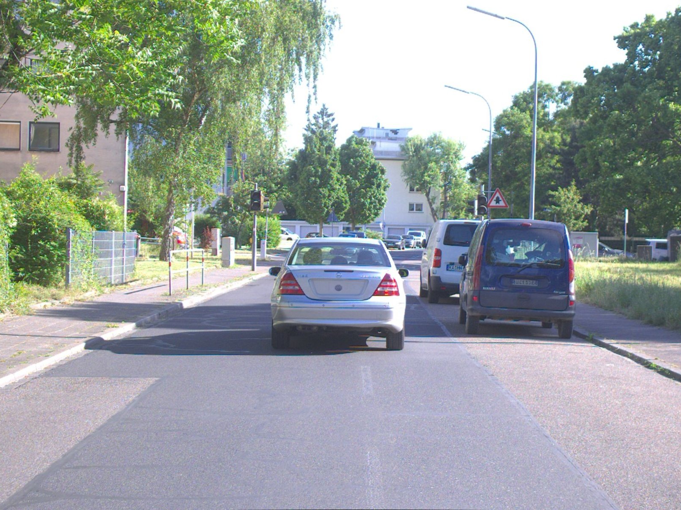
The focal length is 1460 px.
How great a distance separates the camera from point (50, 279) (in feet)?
94.1

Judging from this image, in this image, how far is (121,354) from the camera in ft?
56.9

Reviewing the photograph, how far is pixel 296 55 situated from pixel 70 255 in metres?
21.7

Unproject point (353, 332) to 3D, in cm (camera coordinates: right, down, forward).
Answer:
(16, 96, 1803)

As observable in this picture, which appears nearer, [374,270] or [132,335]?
[374,270]

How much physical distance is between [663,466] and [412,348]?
8.20 metres

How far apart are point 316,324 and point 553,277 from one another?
554 centimetres

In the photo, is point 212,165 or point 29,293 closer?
point 29,293

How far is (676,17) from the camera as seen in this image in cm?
6784

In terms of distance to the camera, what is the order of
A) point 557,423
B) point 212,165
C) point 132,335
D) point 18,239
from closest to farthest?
point 557,423
point 132,335
point 18,239
point 212,165

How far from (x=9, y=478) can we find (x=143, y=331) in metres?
12.9

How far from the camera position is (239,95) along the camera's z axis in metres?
48.6

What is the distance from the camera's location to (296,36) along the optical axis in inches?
1934

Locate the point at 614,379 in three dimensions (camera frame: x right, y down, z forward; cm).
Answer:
(293, 132, 1554)

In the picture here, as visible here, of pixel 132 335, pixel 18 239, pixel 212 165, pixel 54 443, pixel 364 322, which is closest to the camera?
pixel 54 443

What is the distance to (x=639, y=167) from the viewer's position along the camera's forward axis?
2618 inches

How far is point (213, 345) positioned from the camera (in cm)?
1893

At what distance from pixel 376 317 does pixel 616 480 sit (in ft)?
26.6

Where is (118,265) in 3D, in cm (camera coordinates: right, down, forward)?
(-494, 24, 3245)

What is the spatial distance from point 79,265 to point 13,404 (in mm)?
16620

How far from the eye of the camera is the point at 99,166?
5986cm

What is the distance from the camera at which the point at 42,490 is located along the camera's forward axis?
835 centimetres

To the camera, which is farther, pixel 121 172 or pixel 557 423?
pixel 121 172
